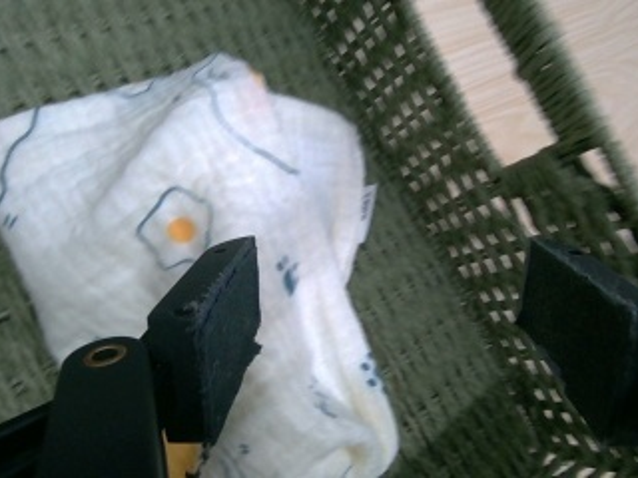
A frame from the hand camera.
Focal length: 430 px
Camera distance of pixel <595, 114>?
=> Its depth is about 13.1 cm.
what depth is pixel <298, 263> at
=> Depth: 16.7 cm.
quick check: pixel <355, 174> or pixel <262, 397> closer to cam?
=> Pixel <262, 397>, by the look of it.
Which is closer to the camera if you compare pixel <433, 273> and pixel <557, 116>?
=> Pixel <557, 116> is nearer the lens.
